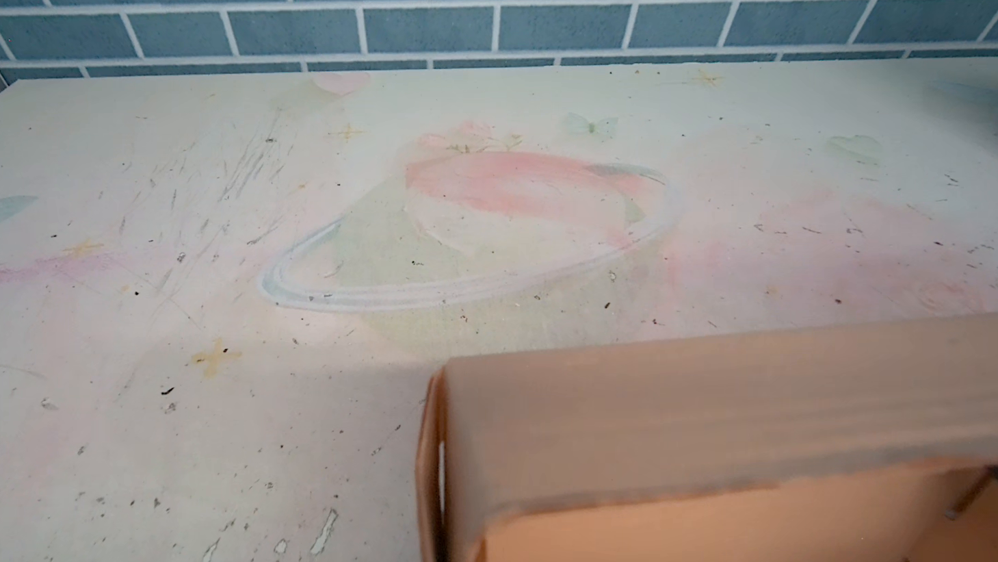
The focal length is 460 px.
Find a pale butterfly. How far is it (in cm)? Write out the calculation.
Position in the image: (602, 129)
Edge pixels: (562, 124), (615, 130)
Span in the image = sqrt((615 - 562)**2 + (130 - 124)**2) = 53 px
True span ~ 4.3 cm
Distance from the camera = focal length * true span / span in the image = 460 * 4.3 / 53 = 37.3 cm
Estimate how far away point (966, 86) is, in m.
0.409
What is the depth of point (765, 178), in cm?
32.5
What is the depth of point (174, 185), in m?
0.332
